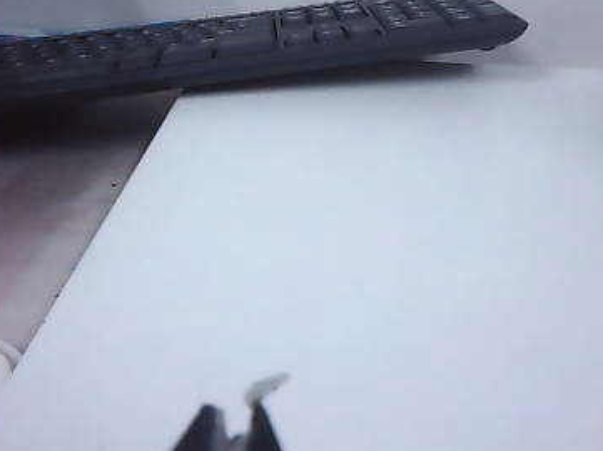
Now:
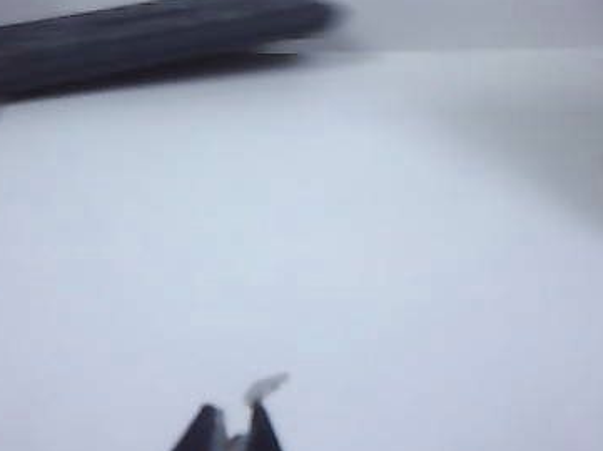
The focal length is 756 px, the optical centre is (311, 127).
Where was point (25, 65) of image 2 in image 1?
[208, 61]
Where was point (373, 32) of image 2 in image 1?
[546, 47]
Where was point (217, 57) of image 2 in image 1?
[387, 63]
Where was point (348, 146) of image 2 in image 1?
[523, 165]
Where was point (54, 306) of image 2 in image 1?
[232, 298]
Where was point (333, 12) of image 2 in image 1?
[508, 24]
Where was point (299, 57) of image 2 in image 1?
[471, 68]
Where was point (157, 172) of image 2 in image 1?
[329, 175]
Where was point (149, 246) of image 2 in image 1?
[322, 249]
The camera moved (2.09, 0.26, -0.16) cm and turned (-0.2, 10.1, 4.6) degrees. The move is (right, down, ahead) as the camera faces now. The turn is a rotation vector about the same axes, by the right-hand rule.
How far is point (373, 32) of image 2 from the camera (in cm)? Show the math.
Match in image 1: (546, 47)
Lens distortion: small
Corrected for the turn = (546, 47) rotated by (0.2, -10.1, -4.6) degrees = (399, 35)
Parallax in x = 399 - 373 = 26 px
Pixels from centre = 399 - 311 = 88 px
Depth = (focal length * move right - pixels from centre * move ahead) / parallax = (756 * 2.09 - 88 * (-0.16)) / 26 = (1580.04 - (-14.08)) / 26 = 1594.12 / 26 = 61.3 cm
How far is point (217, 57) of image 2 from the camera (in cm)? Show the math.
Match in image 1: (387, 63)
Lens distortion: small
Corrected for the turn = (387, 63) rotated by (0.2, -10.1, -4.6) degrees = (248, 60)
Parallax in x = 248 - 217 = 31 px
Pixels from centre = 248 - 311 = -63 px
Depth = (focal length * move right - pixels from centre * move ahead) / parallax = (756 * 2.09 - (-63) * (-0.16)) / 31 = (1580.04 - 10.08) / 31 = 1569.96 / 31 = 50.6 cm
